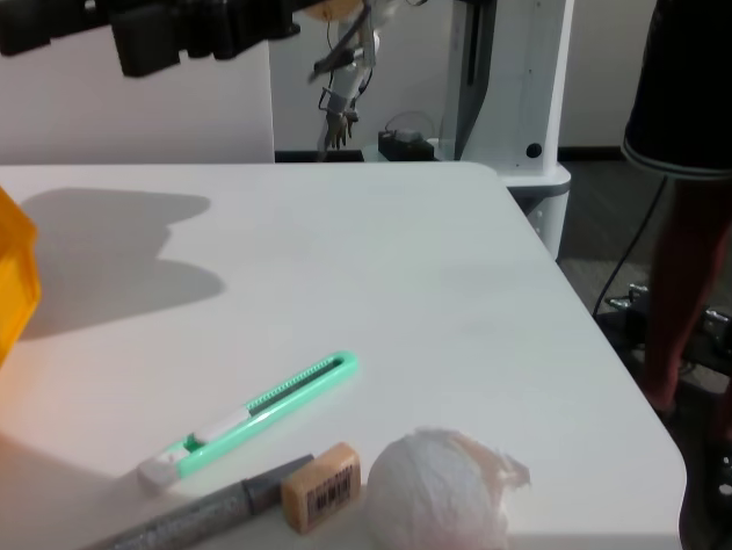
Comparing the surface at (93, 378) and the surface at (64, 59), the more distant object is the surface at (64, 59).
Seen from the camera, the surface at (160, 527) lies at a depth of 27.2 cm.
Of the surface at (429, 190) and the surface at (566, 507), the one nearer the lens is the surface at (566, 507).
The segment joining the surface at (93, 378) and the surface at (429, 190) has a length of 32.7 cm.
